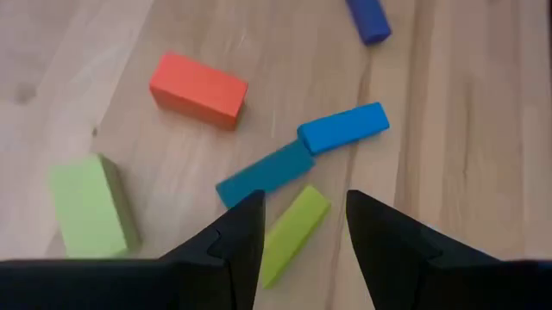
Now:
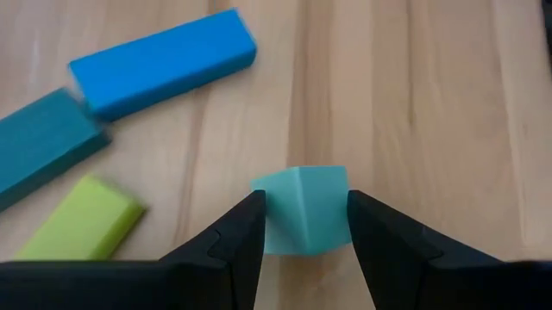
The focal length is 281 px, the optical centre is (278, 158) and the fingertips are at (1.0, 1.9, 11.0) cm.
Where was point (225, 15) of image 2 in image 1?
[374, 106]
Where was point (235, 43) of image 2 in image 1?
[378, 123]
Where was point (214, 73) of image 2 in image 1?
[364, 136]
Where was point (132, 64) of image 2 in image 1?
[331, 129]
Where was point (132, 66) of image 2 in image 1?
[330, 130]
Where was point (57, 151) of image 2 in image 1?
[297, 170]
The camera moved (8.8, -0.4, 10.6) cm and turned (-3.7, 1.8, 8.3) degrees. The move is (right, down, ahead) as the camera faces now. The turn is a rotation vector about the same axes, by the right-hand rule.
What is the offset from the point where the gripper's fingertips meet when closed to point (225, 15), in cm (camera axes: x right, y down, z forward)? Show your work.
Same point in image 1: (374, 106)
Lens distortion: small
With the camera's turn undone = (374, 106) rotated by (3.7, -1.8, -8.3) degrees = (356, 75)
Shift in x = 356 - 225 = 131 px
Pixels from centre = 356 - 278 = 78 px
Depth = (focal length × move right - pixels from centre × move ahead) / shift = (281 × 8.8 - 78 × 10.6) / 131 = (2472.8 - 826.8) / 131 = 1646 / 131 = 12.6 cm
Right of the camera = (x - centre x) × depth / focal length = (225 - 278) × 12.6 / 281 = -2.4 cm
Down from the camera = (y - centre y) × depth / focal length = (15 - 158) × 12.6 / 281 = -6.4 cm
Offset = (right, down, depth) - fingertips = (-2.4, -6.4, 12.6) - (1.0, 1.9, 11.0) = (-3.4, -8.3, 1.6) cm
Between the fingers? no
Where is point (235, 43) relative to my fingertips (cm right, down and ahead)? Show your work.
Same point in image 1: (378, 123)
Lens distortion: small
With the camera's turn undone = (378, 123) rotated by (3.7, -1.8, -8.3) degrees = (362, 91)
Shift in x = 362 - 235 = 127 px
Pixels from centre = 362 - 278 = 84 px
Depth = (focal length × move right - pixels from centre × move ahead) / shift = (281 × 8.8 - 84 × 10.6) / 127 = (2472.8 - 890.4) / 127 = 1582.4 / 127 = 12.5 cm
Right of the camera = (x - centre x) × depth / focal length = (235 - 278) × 12.5 / 281 = -1.9 cm
Down from the camera = (y - centre y) × depth / focal length = (43 - 158) × 12.5 / 281 = -5.1 cm
Offset = (right, down, depth) - fingertips = (-1.9, -5.1, 12.5) - (1.0, 1.9, 11.0) = (-2.9, -7.0, 1.5) cm
Between the fingers? no
